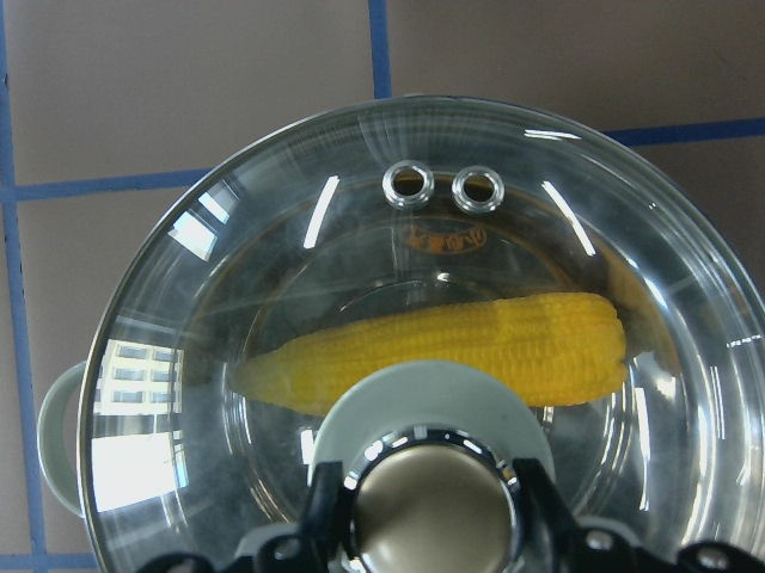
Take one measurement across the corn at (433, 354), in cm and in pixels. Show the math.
Actual size ≈ 16.7 cm
Edges: (244, 362), (624, 346)
Apparent size = √((624 − 244)² + (362 − 346)²) = 380 px
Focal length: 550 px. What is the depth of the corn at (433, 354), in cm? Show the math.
Depth = focal length × actual size / apparent size = 550 × 16.7 / 380 = 24.2 cm
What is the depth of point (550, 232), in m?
0.23
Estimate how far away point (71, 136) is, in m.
0.35
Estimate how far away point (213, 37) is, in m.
0.34
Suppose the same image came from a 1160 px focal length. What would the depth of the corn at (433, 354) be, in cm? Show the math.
Depth = focal length × actual size / apparent size = 1160 × 16.7 / 380 = 51.0 cm
